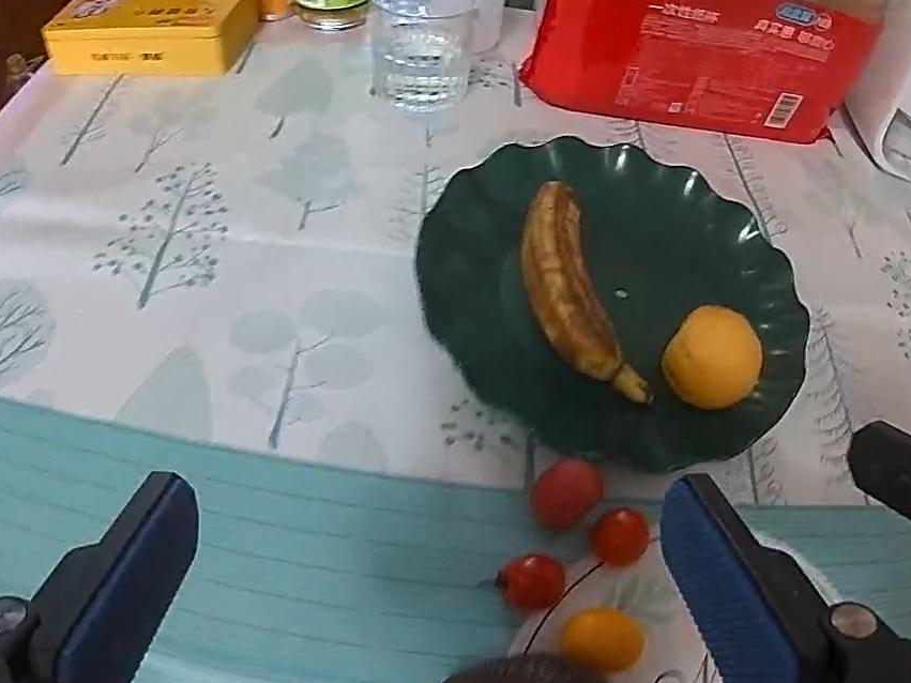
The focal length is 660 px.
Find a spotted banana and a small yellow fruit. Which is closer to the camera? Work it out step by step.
Spotted banana: pixel (563, 291), depth: about 33.7 cm
Small yellow fruit: pixel (598, 637), depth: about 24.3 cm
Comparison: 24.3 < 33.7
Answer: small yellow fruit
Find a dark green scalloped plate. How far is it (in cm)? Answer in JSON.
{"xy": [480, 222], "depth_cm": 40.2}
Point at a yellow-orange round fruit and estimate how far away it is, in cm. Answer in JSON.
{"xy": [712, 355], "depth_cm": 31.0}
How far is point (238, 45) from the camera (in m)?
0.525
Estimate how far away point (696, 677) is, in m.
0.253
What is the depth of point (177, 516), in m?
0.104
